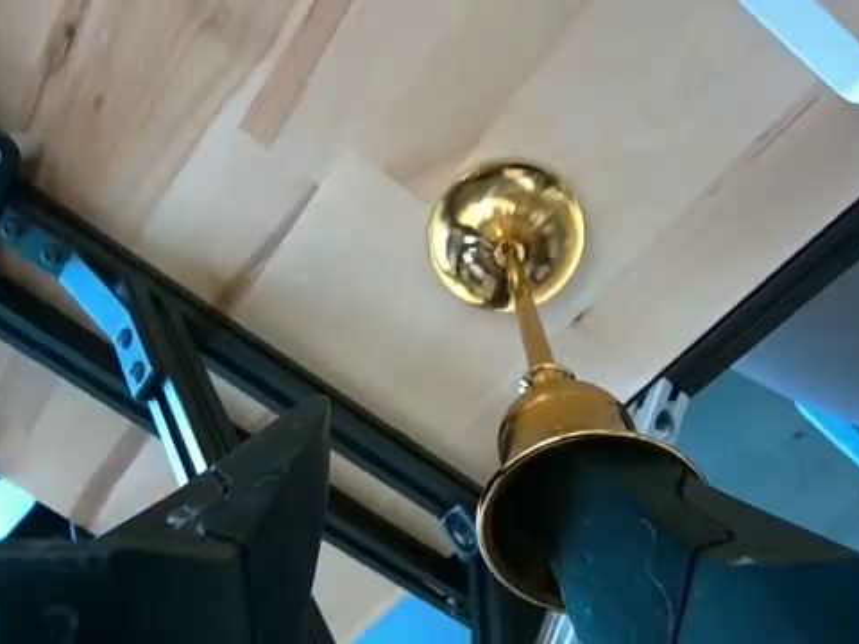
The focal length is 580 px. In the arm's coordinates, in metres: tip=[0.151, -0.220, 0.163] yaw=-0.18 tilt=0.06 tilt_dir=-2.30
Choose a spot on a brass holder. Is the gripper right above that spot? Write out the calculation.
Brass holder: at (505, 226)
Spot straight below the gripper: (403, 224)
Error right in the picture ≈ 0.044 m
Error up in the picture ≈ 0.002 m
Picture right, in the arm's axes = (cos(yaw), sin(yaw)) = (cos(-0.18), sin(-0.18)) = (0.984, -0.179)
Picture up, in the arm's axes = (-sin(yaw), cos(yaw)) = (0.179, 0.984)
Move = error right × picture right + error up × picture up = 0.044 × (0.984, -0.179) + 0.002 × (0.179, 0.984) = (0.044, -0.006) m
New position = tip + move = (0.151, -0.220) + (0.044, -0.006) = (0.195, -0.226) m
Distance to move = √(0.044² + (-0.006)²) = 0.044 m
Lined up (within 0.02 m)? 0.044 ≥ 0.02, so no
